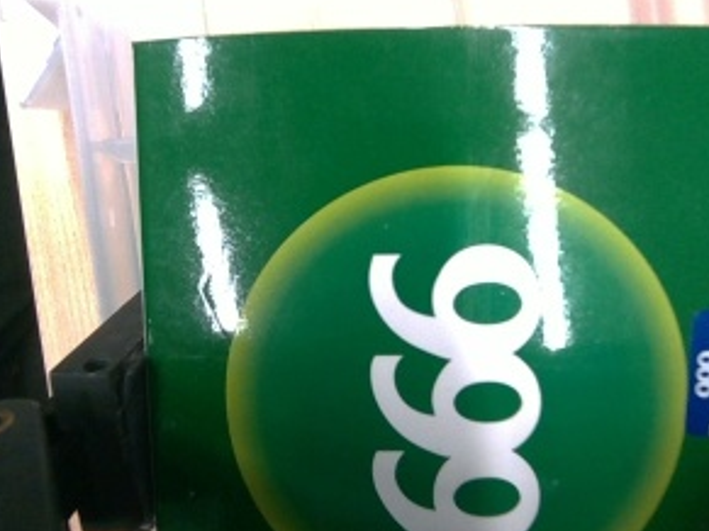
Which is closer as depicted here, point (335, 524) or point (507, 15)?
point (335, 524)

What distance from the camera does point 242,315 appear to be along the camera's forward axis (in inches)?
2.67

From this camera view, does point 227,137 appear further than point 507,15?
No

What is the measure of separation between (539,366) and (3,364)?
0.918ft

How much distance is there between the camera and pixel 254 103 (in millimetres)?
64

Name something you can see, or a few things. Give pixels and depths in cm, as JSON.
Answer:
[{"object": "small box", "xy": [451, 283], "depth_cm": 6.4}]

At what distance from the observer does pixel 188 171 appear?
6.7 centimetres

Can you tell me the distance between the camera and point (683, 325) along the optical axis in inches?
2.52

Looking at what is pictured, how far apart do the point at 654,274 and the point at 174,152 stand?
0.200ft

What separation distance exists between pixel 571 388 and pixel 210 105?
0.185 feet

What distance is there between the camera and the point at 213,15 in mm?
205

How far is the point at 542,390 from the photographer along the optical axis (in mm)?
65

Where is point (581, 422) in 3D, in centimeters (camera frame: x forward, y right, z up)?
(6.5, 2.8, -2.0)

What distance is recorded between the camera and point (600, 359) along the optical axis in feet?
0.211

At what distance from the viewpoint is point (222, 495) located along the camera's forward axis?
72mm

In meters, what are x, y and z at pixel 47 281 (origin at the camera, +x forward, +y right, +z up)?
(0.198, -0.111, -0.006)

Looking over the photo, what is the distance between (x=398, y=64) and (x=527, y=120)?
0.016m
